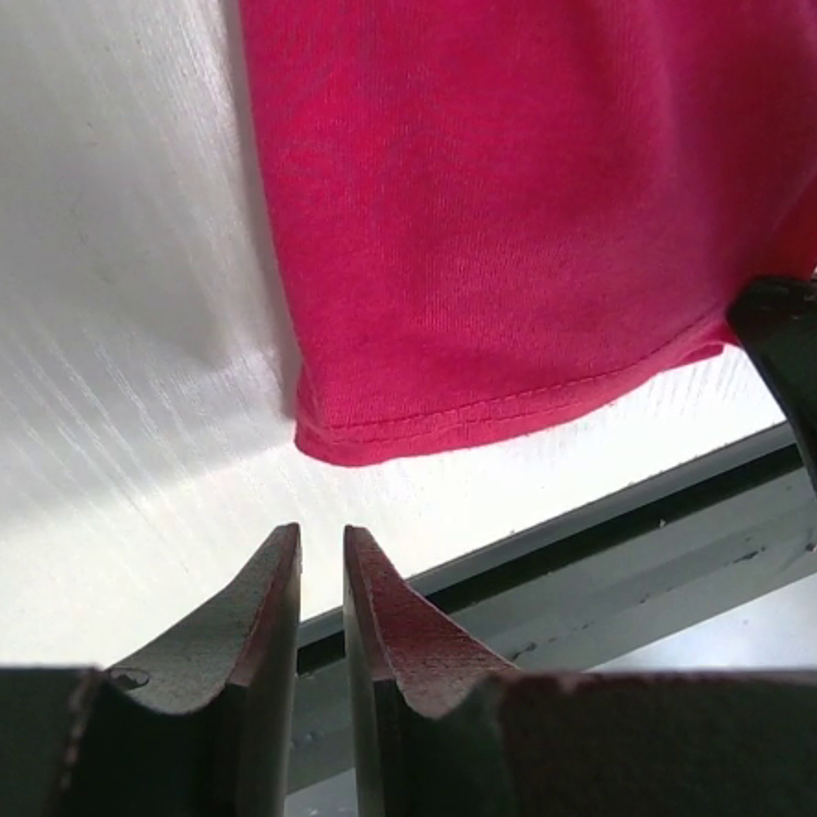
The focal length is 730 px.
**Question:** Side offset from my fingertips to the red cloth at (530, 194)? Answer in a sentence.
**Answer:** The left/right displacement of the red cloth at (530, 194) relative to the tool tip is 3.7cm right.

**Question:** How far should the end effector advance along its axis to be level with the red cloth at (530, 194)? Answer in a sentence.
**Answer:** Measured along the approach axis, the fingertips are short of the red cloth at (530, 194) by 3.1cm.

